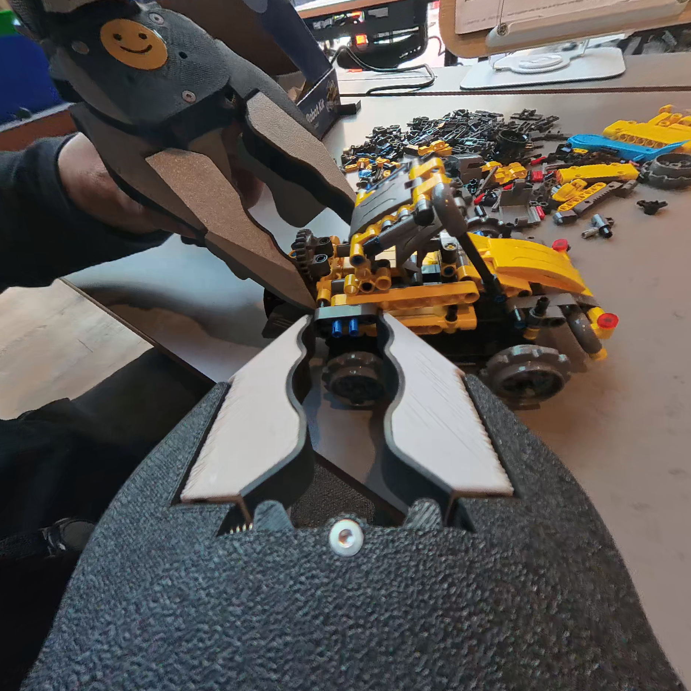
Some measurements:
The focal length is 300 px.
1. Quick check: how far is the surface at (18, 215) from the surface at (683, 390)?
412 mm.
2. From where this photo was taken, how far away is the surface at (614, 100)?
376 mm.
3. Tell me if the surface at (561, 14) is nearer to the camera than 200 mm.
No.
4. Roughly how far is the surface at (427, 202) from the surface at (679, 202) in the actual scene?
266 mm.
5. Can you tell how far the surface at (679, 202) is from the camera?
234 mm.
